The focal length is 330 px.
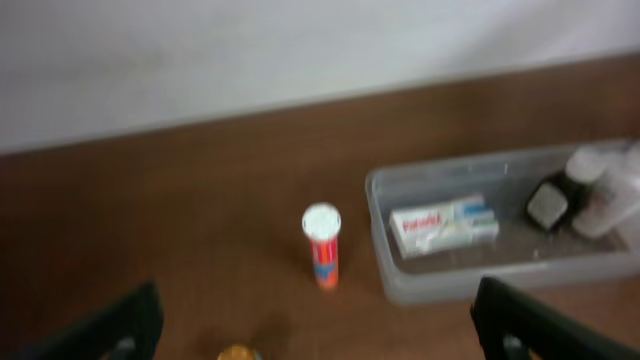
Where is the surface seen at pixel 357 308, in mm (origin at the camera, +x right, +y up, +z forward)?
(42, -147, 374)

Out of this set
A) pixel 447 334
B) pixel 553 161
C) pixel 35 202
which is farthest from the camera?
pixel 35 202

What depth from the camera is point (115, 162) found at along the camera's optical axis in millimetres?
535

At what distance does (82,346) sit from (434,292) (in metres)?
0.345

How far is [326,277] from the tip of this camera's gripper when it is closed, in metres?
0.280

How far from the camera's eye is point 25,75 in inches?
18.81

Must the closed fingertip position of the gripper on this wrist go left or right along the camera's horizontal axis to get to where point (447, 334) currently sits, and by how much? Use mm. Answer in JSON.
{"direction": "right", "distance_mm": 139}

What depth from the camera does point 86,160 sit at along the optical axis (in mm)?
542

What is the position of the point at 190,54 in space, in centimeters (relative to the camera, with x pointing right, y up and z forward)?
(-20.2, 19.5, 49.8)

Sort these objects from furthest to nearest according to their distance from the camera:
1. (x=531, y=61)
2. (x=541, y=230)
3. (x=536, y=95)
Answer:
(x=531, y=61) → (x=536, y=95) → (x=541, y=230)

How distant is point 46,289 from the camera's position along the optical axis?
41.0cm

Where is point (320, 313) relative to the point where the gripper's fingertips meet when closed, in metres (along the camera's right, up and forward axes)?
(0.000, -0.119, 0.278)

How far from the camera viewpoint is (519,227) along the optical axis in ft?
1.379

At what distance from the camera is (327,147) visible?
0.528m

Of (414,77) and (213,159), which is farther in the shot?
(414,77)

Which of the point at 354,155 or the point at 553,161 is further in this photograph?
the point at 354,155

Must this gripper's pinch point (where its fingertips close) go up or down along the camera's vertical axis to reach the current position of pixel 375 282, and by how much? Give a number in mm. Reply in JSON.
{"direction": "down", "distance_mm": 89}

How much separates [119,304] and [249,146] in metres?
0.476

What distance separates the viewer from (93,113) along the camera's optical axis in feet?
1.787

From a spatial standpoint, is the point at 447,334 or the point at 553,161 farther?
the point at 553,161

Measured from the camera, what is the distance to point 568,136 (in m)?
0.509

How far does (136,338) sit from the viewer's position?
0.271ft

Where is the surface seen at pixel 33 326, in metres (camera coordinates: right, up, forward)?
(-0.342, -0.173, 0.383)

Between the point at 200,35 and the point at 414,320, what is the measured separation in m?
0.482

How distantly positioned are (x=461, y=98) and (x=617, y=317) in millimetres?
381

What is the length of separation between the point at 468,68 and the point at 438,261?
15.87 inches

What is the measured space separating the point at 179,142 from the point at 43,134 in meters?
0.240
